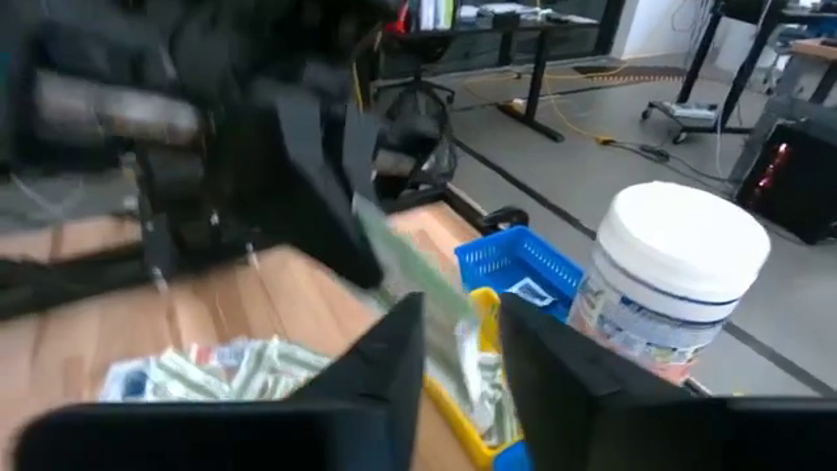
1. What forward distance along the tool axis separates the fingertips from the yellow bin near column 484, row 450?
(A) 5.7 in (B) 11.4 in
(A) 5.7 in
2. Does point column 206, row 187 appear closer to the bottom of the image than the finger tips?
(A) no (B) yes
(A) no
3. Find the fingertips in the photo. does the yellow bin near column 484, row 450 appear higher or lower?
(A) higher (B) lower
(B) lower
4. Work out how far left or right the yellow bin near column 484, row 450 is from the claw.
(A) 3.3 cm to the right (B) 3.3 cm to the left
(A) 3.3 cm to the right
